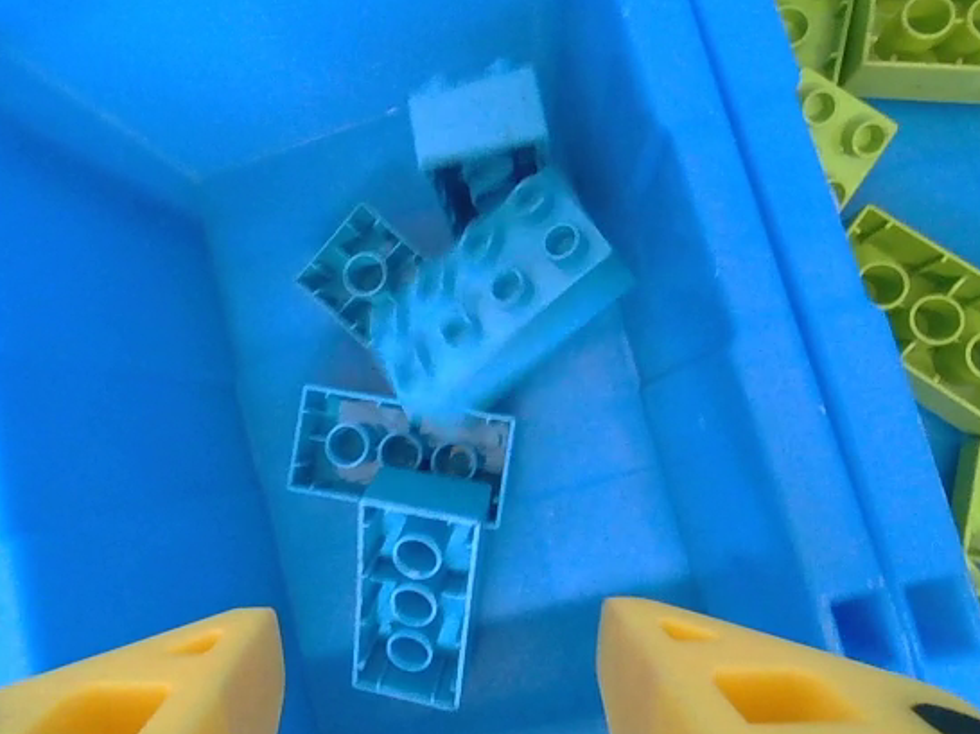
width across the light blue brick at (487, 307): 4 cm.
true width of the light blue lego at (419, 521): 3 cm.
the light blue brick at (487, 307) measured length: 7 cm.
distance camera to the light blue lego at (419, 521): 18 cm.
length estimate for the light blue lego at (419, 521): 7 cm.
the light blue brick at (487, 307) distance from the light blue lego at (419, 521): 6 cm.
